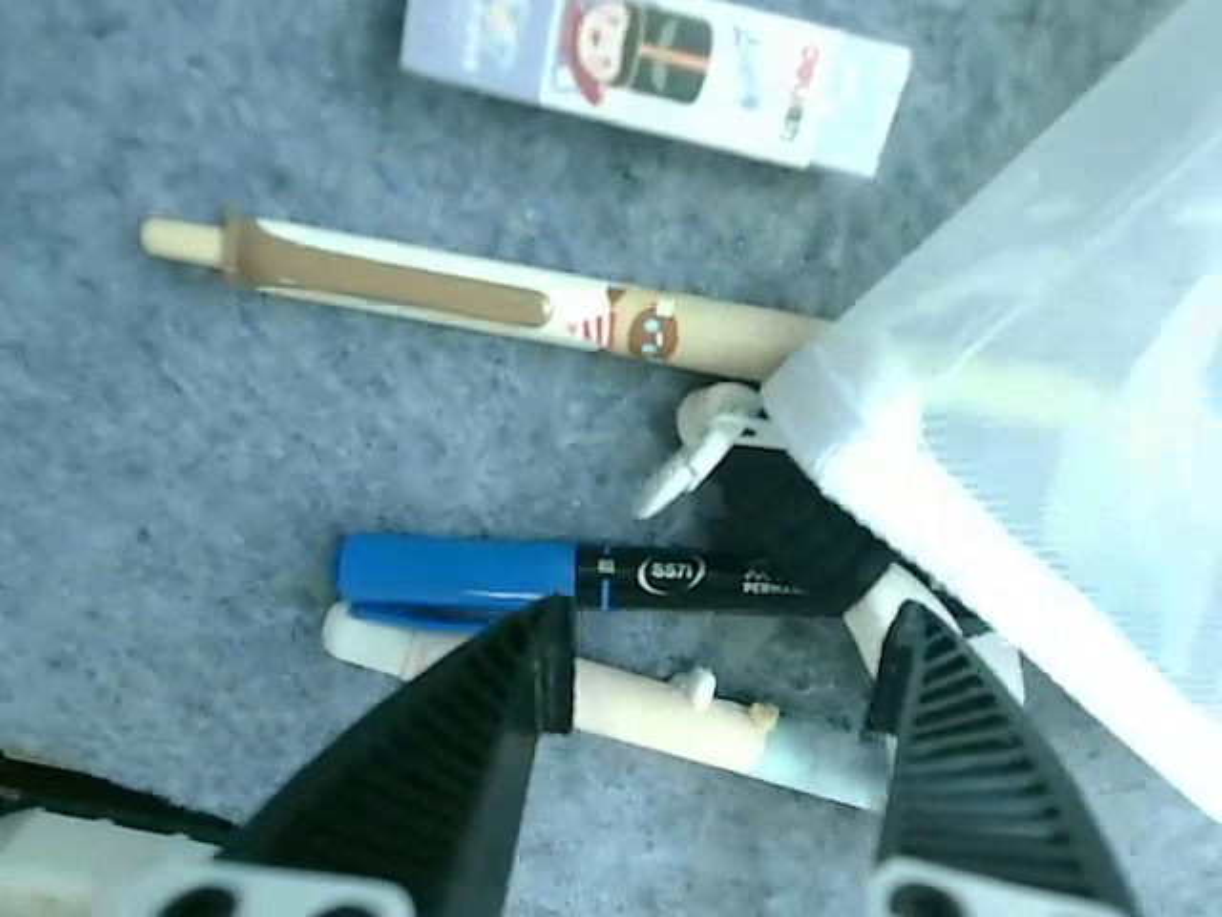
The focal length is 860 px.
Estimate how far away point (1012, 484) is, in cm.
14.2
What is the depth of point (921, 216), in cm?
12.6
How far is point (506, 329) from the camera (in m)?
0.128
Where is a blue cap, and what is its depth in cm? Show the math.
Position in the image: (430, 572)
Endpoints: (336, 567), (573, 577)
Size in the image = sqrt((573 - 336)**2 + (577 - 567)**2) = 237 px
True size ~ 3.9 cm
Depth = focal length * true size / size in the image = 860 * 3.9 / 237 = 14.2 cm
